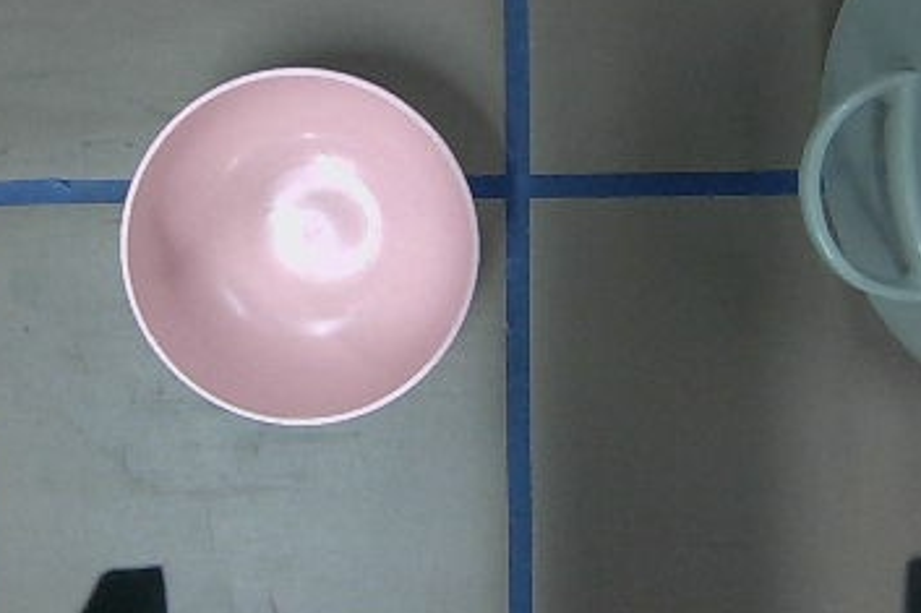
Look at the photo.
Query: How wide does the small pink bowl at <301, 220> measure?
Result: 13.4 cm.
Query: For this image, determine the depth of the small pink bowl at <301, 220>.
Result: 50.0 cm.
